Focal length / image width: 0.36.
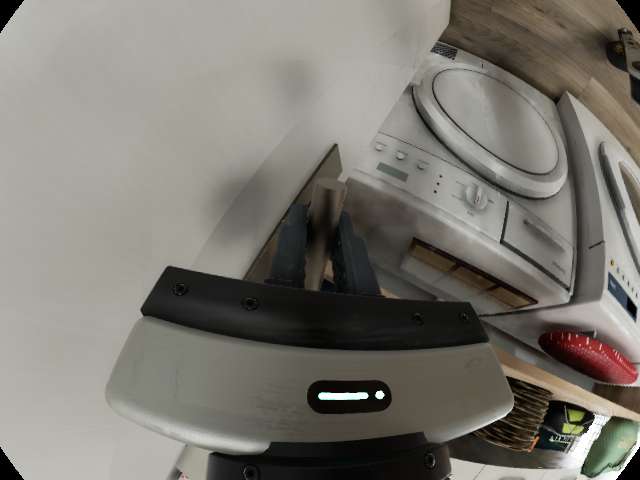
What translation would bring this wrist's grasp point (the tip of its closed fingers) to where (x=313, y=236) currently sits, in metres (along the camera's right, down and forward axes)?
(-0.003, 0.011, -0.027)

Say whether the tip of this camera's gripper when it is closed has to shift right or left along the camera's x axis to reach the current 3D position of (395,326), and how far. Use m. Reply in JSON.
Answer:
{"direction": "right", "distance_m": 0.023}

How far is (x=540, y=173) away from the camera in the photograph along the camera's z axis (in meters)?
0.328

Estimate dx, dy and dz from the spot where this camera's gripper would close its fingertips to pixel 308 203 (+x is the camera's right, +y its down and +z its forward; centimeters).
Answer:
(-1.0, -2.2, 6.6)

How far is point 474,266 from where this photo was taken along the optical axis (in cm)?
41.8

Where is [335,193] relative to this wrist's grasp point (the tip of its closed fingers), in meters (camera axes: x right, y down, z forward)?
(0.008, -0.009, -0.042)

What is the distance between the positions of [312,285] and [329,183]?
2.61 inches

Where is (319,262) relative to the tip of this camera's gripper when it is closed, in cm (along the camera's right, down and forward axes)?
(0.1, 2.6, -1.8)

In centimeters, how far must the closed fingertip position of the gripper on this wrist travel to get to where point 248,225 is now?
5.2

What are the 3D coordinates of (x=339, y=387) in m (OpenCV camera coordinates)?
(0.004, 0.032, 0.042)

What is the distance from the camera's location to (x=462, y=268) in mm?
444

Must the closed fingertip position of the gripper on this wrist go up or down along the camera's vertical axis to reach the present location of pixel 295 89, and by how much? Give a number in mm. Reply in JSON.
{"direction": "up", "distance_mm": 89}

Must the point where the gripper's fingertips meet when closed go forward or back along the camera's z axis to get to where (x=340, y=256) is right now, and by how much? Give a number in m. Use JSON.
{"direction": "back", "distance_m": 0.039}

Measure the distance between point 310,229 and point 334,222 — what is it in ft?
0.045

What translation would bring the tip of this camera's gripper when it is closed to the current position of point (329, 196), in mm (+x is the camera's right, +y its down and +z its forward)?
(5, -8, -42)

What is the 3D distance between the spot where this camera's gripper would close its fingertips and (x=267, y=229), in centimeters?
5.3

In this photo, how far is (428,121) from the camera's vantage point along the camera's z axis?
0.418 m

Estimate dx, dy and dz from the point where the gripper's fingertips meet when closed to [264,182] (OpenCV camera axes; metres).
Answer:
(-0.038, -0.027, 0.002)

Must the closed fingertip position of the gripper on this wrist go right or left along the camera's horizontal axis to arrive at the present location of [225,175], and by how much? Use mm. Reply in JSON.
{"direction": "left", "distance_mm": 53}
